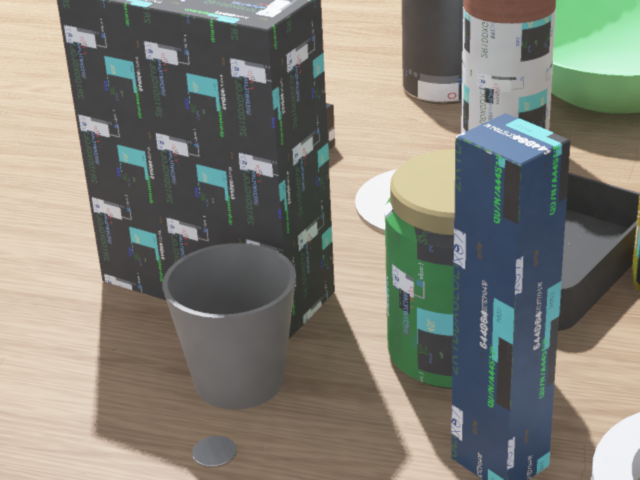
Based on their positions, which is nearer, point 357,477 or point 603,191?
point 357,477

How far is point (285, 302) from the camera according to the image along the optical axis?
732mm

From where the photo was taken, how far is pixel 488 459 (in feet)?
2.261

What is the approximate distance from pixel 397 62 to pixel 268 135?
459 millimetres

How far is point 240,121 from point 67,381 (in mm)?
198

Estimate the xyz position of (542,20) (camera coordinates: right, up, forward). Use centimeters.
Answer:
(16.5, 16.3, 94.2)

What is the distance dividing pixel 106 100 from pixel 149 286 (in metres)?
0.138

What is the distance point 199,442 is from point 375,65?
53.5cm

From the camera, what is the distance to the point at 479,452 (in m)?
0.693

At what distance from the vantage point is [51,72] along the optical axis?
1196 mm

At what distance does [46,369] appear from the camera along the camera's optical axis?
805 mm

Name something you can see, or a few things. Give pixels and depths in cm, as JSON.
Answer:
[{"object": "cup", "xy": [239, 342], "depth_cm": 72.7}, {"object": "coin", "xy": [214, 451], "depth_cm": 72.9}]

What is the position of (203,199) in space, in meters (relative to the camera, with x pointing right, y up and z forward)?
(-0.073, 0.025, 0.798)

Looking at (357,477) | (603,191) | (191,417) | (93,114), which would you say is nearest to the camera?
(357,477)

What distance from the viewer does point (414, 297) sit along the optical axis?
2.424ft

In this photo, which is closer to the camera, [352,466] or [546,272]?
[546,272]

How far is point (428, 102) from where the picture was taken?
3.619 feet

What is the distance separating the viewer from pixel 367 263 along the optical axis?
893 millimetres
